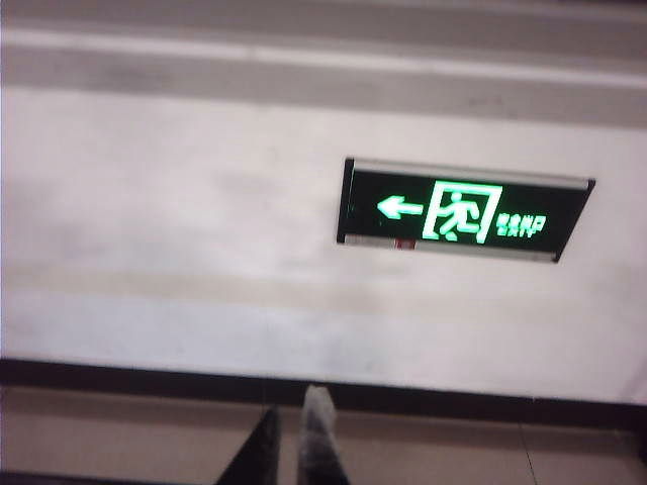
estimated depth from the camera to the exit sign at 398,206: 28.7 in.
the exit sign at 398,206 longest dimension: 14.7 in.
